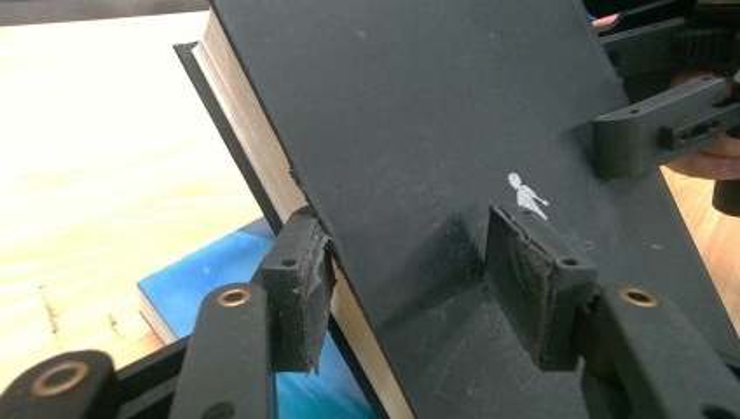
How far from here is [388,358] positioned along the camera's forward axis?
88 mm

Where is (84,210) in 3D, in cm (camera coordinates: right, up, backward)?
(-17.0, 0.0, -22.3)

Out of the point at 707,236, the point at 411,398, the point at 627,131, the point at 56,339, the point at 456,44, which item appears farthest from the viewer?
the point at 707,236

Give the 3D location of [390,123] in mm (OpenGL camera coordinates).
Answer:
(5, 22, -95)

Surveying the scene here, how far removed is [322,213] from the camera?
84 mm

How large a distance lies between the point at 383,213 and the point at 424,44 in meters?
0.050

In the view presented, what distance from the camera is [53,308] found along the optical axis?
0.184m

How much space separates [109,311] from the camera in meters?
0.189

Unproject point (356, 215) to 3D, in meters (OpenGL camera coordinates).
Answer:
(-0.003, -0.001, -0.087)

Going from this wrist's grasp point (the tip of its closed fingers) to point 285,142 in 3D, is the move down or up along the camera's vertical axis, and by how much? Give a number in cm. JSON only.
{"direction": "up", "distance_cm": 2.2}

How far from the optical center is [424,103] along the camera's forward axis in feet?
0.330

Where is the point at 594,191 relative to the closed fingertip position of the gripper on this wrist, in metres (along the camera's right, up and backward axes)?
(0.076, 0.015, -0.030)

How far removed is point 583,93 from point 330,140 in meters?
0.114

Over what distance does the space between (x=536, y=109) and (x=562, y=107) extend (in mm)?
13

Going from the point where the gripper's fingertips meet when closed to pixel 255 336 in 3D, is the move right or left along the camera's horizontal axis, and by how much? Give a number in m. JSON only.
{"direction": "left", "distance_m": 0.026}

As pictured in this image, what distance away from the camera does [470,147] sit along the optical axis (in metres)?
0.104

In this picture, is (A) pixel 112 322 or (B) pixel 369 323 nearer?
(B) pixel 369 323

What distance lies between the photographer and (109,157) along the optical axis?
253mm

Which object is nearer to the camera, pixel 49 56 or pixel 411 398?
pixel 411 398

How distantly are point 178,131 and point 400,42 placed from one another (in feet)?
0.788

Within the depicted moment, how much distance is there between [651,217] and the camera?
155mm

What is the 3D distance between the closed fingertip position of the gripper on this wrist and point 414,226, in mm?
21

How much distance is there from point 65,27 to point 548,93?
0.409m

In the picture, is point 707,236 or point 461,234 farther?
point 707,236

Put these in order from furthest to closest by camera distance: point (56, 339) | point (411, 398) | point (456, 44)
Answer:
point (56, 339)
point (456, 44)
point (411, 398)

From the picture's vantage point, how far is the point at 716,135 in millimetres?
134

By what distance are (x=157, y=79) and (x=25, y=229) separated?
16.5 cm
